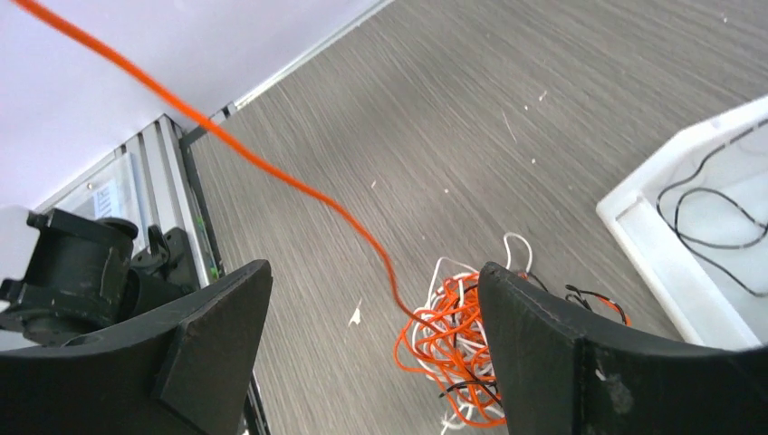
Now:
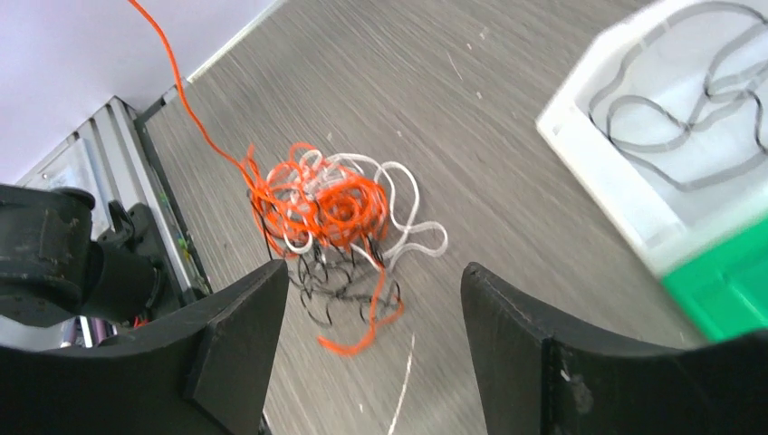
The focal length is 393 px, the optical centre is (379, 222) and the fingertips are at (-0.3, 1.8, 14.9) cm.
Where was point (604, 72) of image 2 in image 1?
[681, 165]
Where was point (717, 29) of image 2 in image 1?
out of view
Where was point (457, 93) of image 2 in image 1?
[510, 157]
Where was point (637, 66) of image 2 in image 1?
[715, 160]
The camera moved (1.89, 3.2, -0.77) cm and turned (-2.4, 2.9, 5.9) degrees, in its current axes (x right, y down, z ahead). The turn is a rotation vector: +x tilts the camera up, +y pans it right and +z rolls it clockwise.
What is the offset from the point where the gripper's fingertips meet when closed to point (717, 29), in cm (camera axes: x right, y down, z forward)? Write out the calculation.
Same point in image 1: out of view, so can't triangulate
Depth: about 23.7 cm
Right of the camera: about 20.7 cm
Down from the camera: about -11.8 cm
Offset = (right, down, depth) - fingertips = (20.7, -11.8, 23.7) - (-0.3, 1.8, 14.9) = (21.0, -13.6, 8.8) cm
Between the fingers? no
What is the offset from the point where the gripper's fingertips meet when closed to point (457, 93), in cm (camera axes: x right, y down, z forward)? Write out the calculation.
Same point in image 1: (510, 157)
Lens distortion: small
With the camera's turn undone = (510, 157) rotated by (2.4, -2.9, -5.9) degrees = (481, 129)
Shift in y = 129 - 93 = 36 px
Pixels from centre = 129 - 222 = -93 px
Depth = (focal length * move down - pixels from centre * move ahead) / shift = (393 * 3.2 - (-93) * (-0.77)) / 36 = (1257.6 - 71.61) / 36 = 1185.99 / 36 = 32.9 cm
Right of the camera = (x - centre x) * depth / focal length = (457 - 379) * 32.9 / 393 = 6.5 cm
Down from the camera = (y - centre y) * depth / focal length = (93 - 222) * 32.9 / 393 = -10.8 cm
Offset = (right, down, depth) - fingertips = (6.5, -10.8, 32.9) - (-0.3, 1.8, 14.9) = (6.8, -12.6, 18.0) cm
Between the fingers? no
